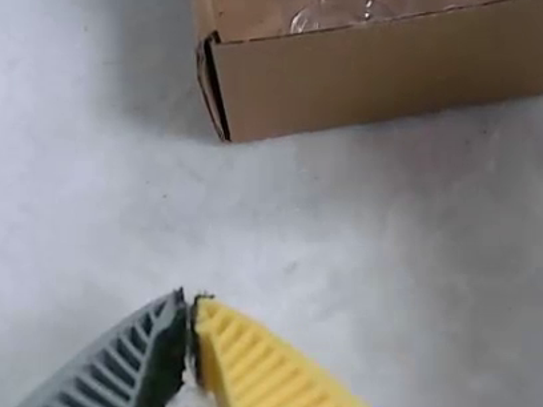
(1) What is the distance between the camera and the point at (466, 291)? A rough figure will do. Answer in a sentence.
Solution: The camera is 18 centimeters from the point at (466, 291).
(2) What distance separates the point at (216, 72) from the camera? A rough figure will do. Answer in a sentence.
Solution: Its depth is about 16 centimeters.
(3) Quick one: the point at (378, 0) nearer the lens than the point at (377, 32)? True or false?
Solution: False.
(4) What's the camera's distance to the point at (354, 133)? A rough figure will do. Tell me briefly.
Solution: About 20 centimeters.
(5) what is distance of the point at (95, 32) to the camera
A rough figure will do. Tell me briefly.
Solution: Approximately 22 centimeters.
(6) Depth estimate for the point at (226, 278), please. A rough figure will do. Answer in a sentence.
Solution: Its depth is about 18 centimeters.
(7) Straight-line distance, the point at (466, 291) to the point at (354, 133)? A rough figure will do. Tell me briefly.
Solution: approx 6 centimeters
